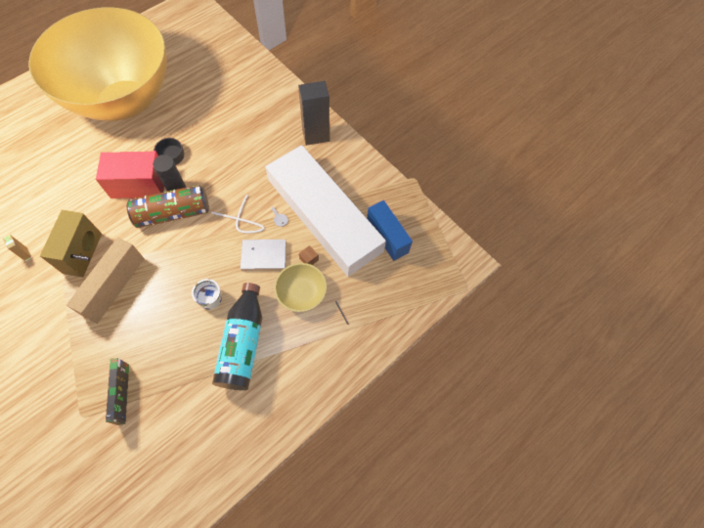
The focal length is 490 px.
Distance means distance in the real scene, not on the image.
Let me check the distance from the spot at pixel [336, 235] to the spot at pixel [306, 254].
6.4 cm
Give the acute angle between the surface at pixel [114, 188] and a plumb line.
0°
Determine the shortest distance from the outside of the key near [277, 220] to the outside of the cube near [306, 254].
7.1 cm
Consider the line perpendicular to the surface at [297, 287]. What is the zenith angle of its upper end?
0°
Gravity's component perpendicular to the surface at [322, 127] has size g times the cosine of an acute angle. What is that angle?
90°
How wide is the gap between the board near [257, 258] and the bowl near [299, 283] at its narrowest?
1.1 cm
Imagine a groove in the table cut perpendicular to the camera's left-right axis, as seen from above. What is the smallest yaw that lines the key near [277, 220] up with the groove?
36°
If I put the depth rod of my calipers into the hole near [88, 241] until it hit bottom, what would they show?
1.2 cm
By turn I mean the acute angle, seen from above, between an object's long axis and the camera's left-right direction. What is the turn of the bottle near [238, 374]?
83°
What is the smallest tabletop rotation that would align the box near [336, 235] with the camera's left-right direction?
52°
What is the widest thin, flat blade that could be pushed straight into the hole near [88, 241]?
3.7 cm
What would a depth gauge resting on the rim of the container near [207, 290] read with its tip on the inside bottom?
2.5 cm
